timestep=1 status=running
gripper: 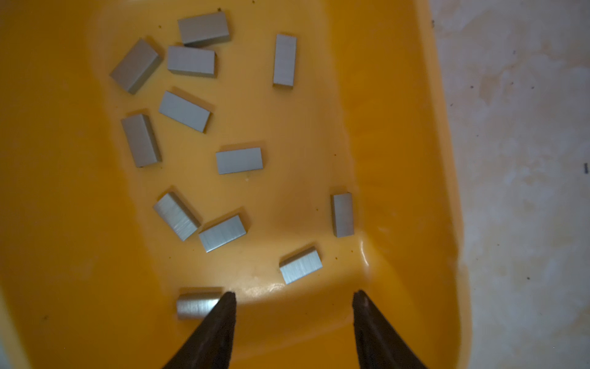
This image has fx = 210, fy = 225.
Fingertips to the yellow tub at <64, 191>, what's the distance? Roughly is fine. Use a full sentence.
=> The straight-line distance between the gripper tips and the yellow tub at <64, 191> is 0.11 meters.
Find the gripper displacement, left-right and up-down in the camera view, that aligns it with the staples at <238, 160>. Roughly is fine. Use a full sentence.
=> To face the staples at <238, 160> head-on, the hand should translate 0.03 meters left and 0.04 meters up.
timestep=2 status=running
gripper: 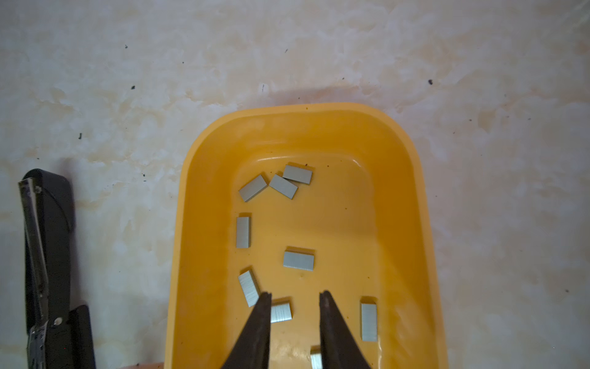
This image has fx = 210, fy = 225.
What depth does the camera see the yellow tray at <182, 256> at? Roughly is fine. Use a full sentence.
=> The scene depth at the yellow tray at <182, 256> is 0.14 meters.
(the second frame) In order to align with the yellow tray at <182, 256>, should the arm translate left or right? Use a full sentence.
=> The yellow tray at <182, 256> lies to the gripper's left.
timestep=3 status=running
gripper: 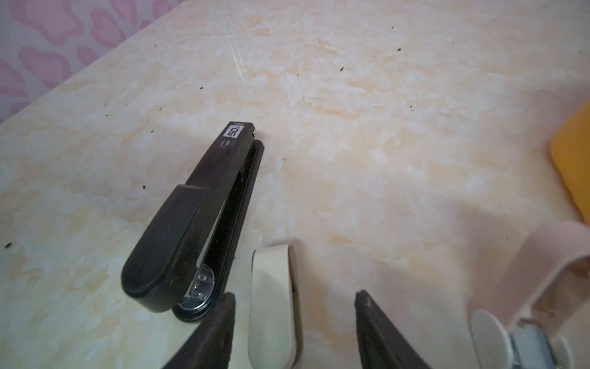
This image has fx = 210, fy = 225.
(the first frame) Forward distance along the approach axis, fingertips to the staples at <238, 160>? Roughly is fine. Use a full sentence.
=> Depth-wise, along the approach, the staples at <238, 160> lie in front of the fingers by 0.06 meters.
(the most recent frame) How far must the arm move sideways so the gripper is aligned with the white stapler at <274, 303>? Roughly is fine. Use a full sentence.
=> The sideways correction needed to align the end effector with the white stapler at <274, 303> is 0.01 meters left.
